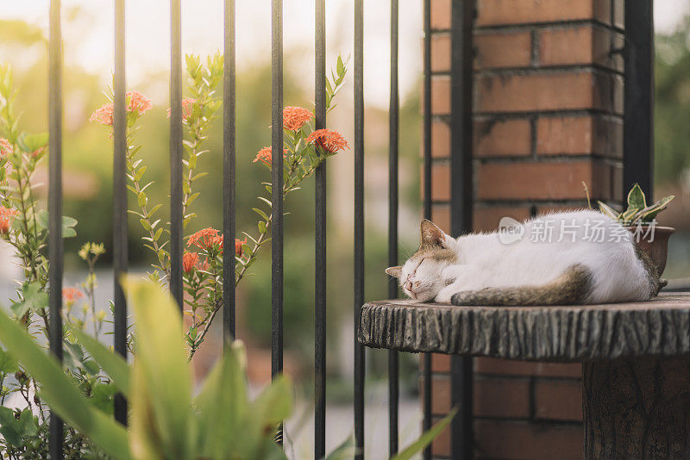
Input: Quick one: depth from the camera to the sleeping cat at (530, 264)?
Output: Approx. 4.7 feet
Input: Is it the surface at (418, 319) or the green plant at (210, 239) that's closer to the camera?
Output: The surface at (418, 319)
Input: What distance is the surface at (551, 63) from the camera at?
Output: Approx. 6.5 feet
